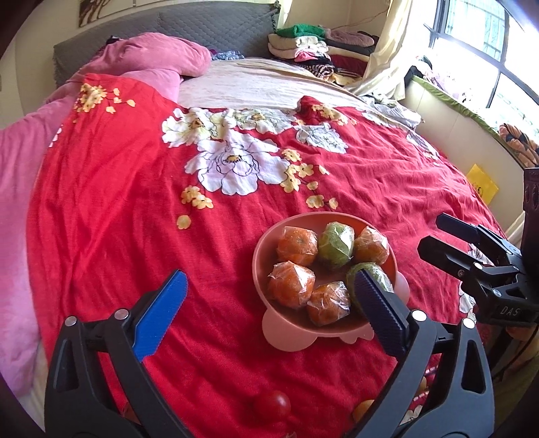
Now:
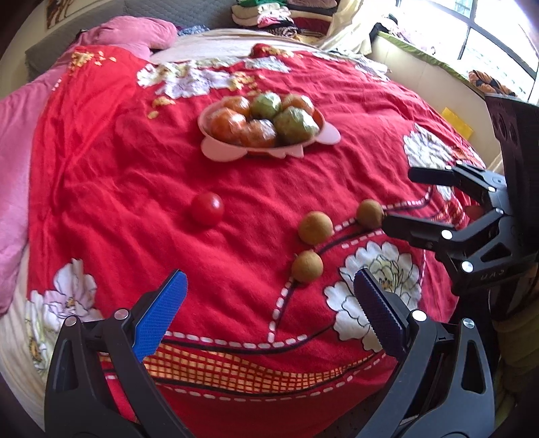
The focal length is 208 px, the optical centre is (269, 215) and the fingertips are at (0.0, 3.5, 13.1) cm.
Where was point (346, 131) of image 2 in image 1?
[414, 281]
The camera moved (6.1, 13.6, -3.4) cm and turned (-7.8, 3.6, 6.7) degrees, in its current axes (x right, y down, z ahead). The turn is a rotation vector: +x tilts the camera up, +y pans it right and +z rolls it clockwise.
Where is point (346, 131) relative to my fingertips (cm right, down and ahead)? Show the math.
Same point in image 1: (414, 281)
Lens distortion: too large to triangulate
Depth ≈ 23.7 cm
Right of the camera ≈ 9.9 cm
Down from the camera ≈ -10.7 cm
Offset = (right, down, depth) - fingertips = (9.9, -10.7, 23.7) - (0.0, 3.5, 13.1) = (9.9, -14.2, 10.6) cm
Would closing now pinch that exact spot? no
